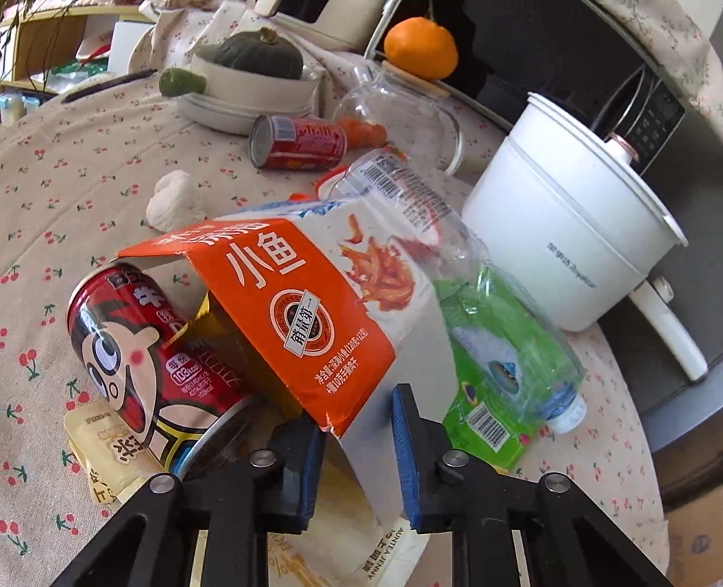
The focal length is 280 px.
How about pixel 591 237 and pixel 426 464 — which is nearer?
pixel 426 464

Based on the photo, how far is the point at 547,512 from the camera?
0.162ft

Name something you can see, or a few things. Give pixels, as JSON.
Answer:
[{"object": "red cartoon can", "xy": [144, 356]}, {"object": "green wrapper", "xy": [488, 420]}, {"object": "clear plastic bottle", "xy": [474, 289]}, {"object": "glass jar", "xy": [397, 113]}]

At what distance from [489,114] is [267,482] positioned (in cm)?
50.7

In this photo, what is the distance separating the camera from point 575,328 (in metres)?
0.272

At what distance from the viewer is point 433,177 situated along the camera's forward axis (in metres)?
0.350

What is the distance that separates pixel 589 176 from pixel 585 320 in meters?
0.150

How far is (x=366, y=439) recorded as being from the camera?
10.5 cm

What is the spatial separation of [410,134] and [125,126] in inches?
13.99

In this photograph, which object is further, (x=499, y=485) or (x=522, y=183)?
(x=522, y=183)

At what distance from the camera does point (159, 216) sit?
0.558ft

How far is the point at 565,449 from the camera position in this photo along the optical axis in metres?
0.218

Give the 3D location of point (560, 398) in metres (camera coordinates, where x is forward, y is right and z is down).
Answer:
(0.178, 0.141, 0.068)

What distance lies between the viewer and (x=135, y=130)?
253 millimetres

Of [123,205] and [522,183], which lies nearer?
[123,205]

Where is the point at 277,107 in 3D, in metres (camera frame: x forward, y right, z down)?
(0.263, -0.088, -0.203)

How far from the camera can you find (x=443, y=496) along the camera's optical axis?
0.062 meters

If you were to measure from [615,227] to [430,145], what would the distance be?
0.223 meters
